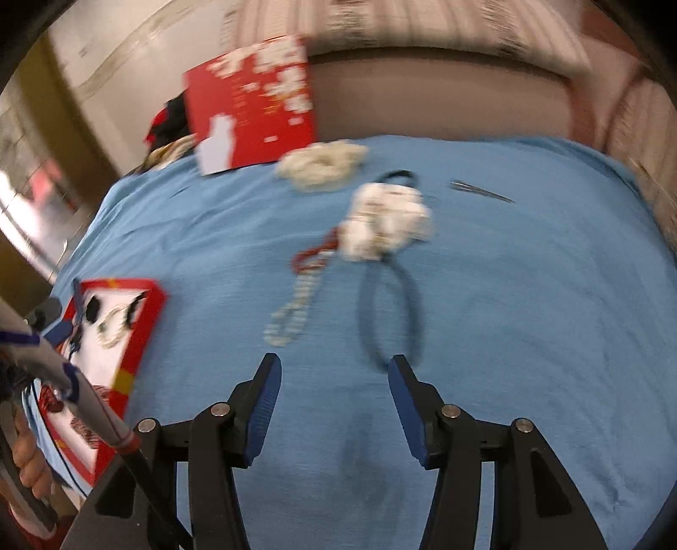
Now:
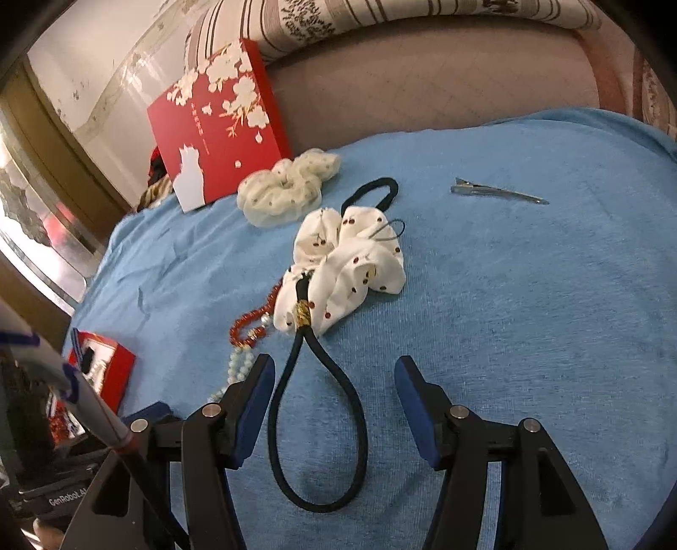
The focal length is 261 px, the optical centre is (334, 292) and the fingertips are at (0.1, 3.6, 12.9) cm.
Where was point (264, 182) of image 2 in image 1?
[309, 157]
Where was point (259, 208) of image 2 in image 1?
[301, 177]
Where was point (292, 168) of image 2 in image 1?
[333, 151]
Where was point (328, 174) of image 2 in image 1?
[362, 160]
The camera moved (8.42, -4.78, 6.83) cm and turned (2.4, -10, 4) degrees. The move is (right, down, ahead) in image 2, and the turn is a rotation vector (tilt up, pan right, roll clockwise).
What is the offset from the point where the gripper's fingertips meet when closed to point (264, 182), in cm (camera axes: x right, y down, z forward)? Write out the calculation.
Match in image 1: (309, 157)
Lens distortion: large, but it mostly cancels out here
Without the rotation = (309, 157) rotated by (-2.4, 10, -4) degrees = (346, 172)
Parallax in x = 346 - 264 = 82 px
Pixels from centre = 346 - 334 = 12 px
Depth = (focal length * move right - pixels from centre * move ahead) / parallax = (261 * 8.42 - 12 * 6.83) / 82 = (2197.62 - 81.96) / 82 = 2115.66 / 82 = 25.8 cm
Right of the camera ≈ -7.6 cm
Down from the camera ≈ -12.0 cm
From the fingertips = (right, down, depth) - fingertips = (-7.6, -12.0, 25.8) - (0.1, 3.6, 12.9) = (-7.7, -15.6, 12.9) cm
Between the fingers? no
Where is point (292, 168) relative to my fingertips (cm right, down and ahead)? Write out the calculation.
Match in image 1: (333, 151)
Lens distortion: large, but it mostly cancels out here
Without the rotation = (333, 151) rotated by (-2.4, 10, -4) degrees = (369, 162)
Parallax in x = 369 - 292 = 77 px
Pixels from centre = 369 - 334 = 35 px
Depth = (focal length * move right - pixels from centre * move ahead) / parallax = (261 * 8.42 - 35 * 6.83) / 77 = (2197.62 - 239.05) / 77 = 1958.57 / 77 = 25.4 cm
Right of the camera ≈ -4.5 cm
Down from the camera ≈ -13.2 cm
From the fingertips = (right, down, depth) - fingertips = (-4.5, -13.2, 25.4) - (0.1, 3.6, 12.9) = (-4.6, -16.8, 12.5) cm
Between the fingers? no
